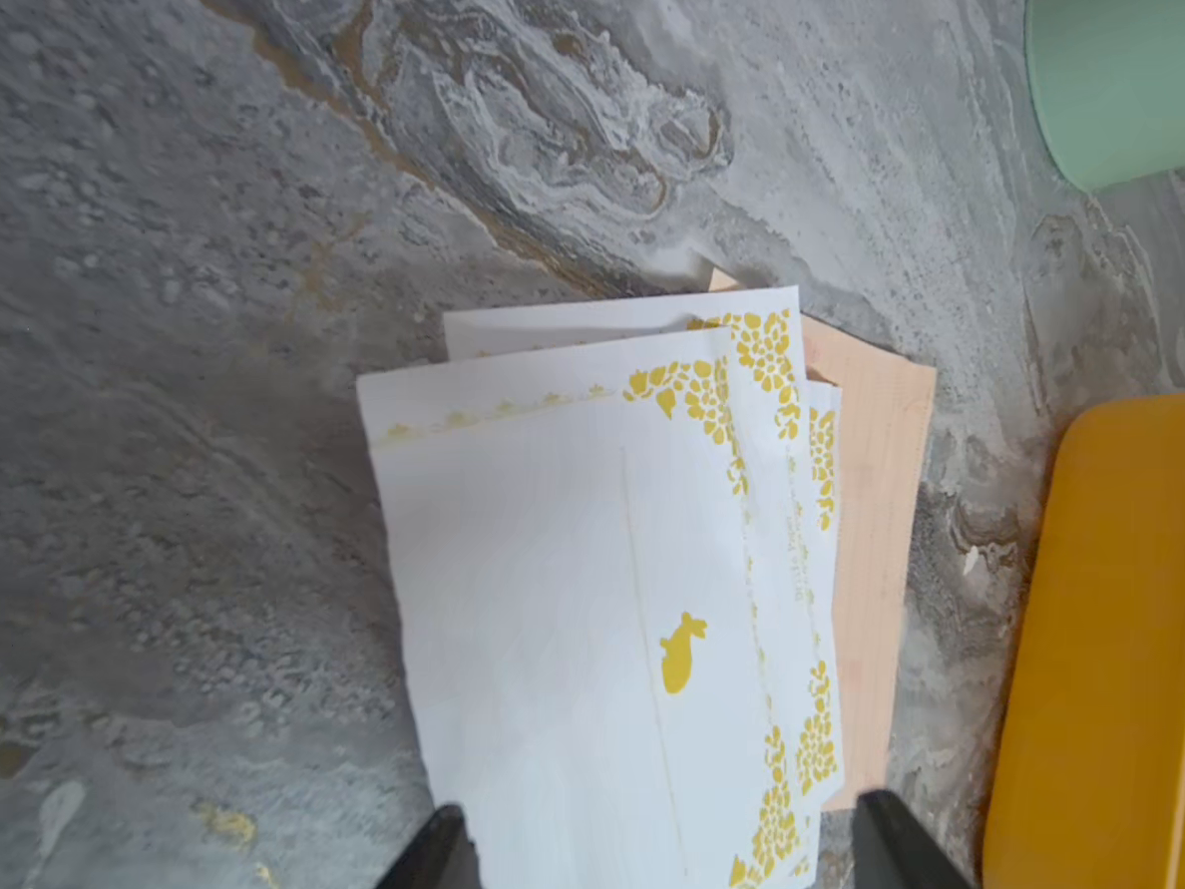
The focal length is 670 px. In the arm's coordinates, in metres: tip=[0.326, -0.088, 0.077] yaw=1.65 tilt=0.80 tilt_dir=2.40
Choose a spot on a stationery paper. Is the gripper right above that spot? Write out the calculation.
Stationery paper: at (587, 593)
Where the gripper would land: (509, 713)
Offset right in the image ~ 0.018 m
Offset up in the image ~ 0.022 m
Image right, in the arm's axes = (cos(yaw), sin(yaw)) = (cos(1.65), sin(1.65)) = (-0.079, 0.997)
Image up, in the arm's axes = (-sin(yaw), cos(yaw)) = (-0.997, -0.079)
Move = offset right * image right + offset up * image up = 0.018 * (-0.079, 0.997) + 0.022 * (-0.997, -0.079) = (-0.023, 0.016) m
Target = tip + move = (0.326, -0.088) + (-0.023, 0.016) = (0.303, -0.072) m
Length of the move = sqrt((-0.023)**2 + 0.016**2) = 0.028 m
Lined up (within 0.02 m)? 0.028 >= 0.02, so no
